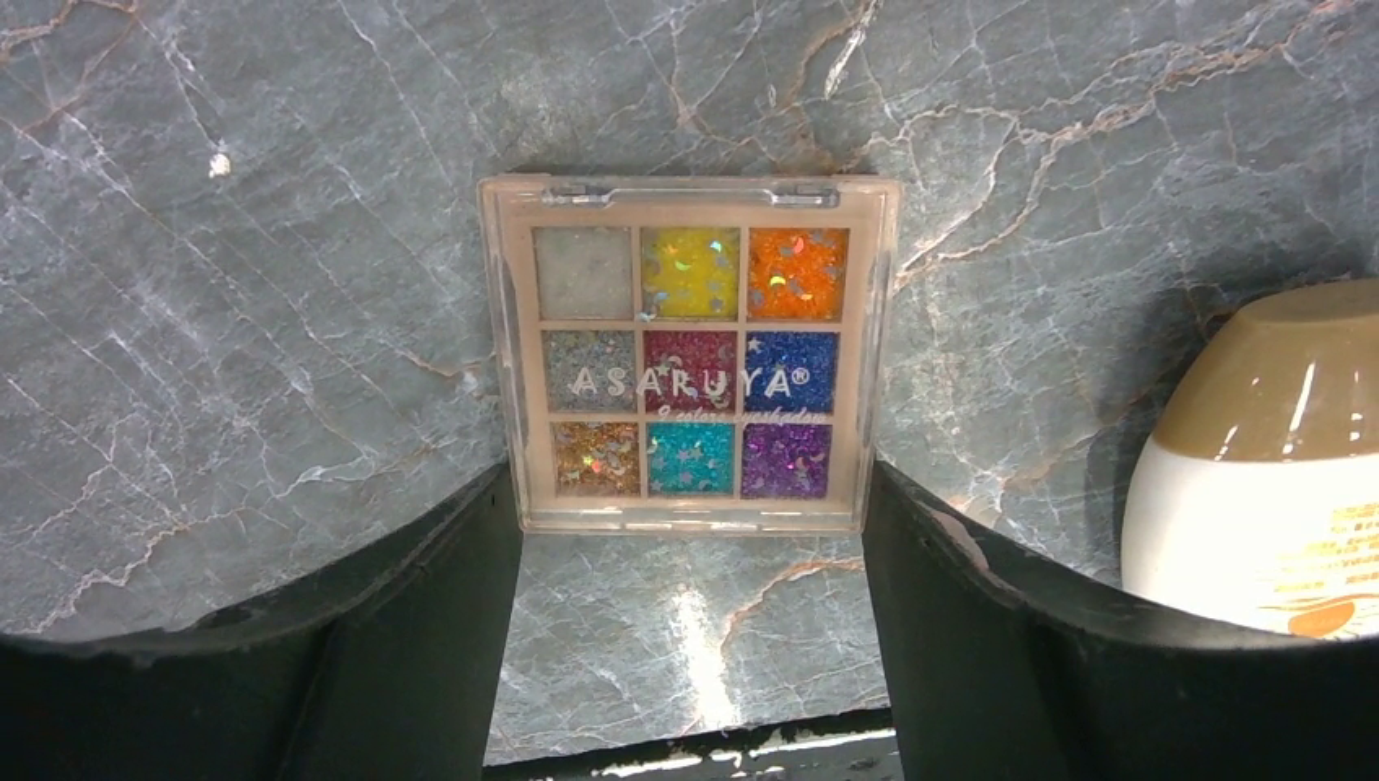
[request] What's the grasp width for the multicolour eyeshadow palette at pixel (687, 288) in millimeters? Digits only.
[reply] 74
